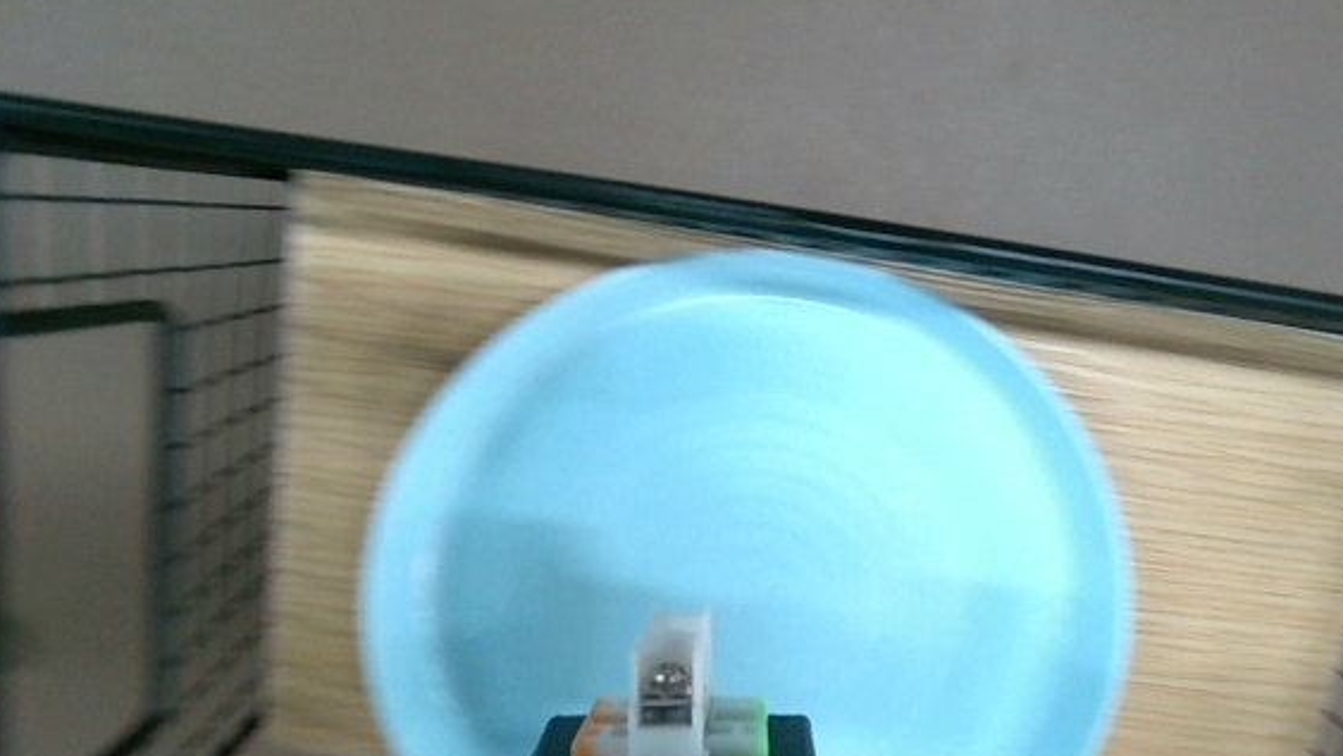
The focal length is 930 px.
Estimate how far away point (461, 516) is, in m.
0.225
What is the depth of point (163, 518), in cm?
40.5
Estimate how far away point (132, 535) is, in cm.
40.6
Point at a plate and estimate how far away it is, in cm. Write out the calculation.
Pixel: (786, 444)
Edges: (374, 510), (1132, 585)
Apparent size = sqrt((1132 - 374)^2 + (585 - 510)^2) = 762 px
Physical size: about 18.4 cm
Depth = focal length * physical size / apparent size = 930 * 18.4 / 762 = 22.5 cm
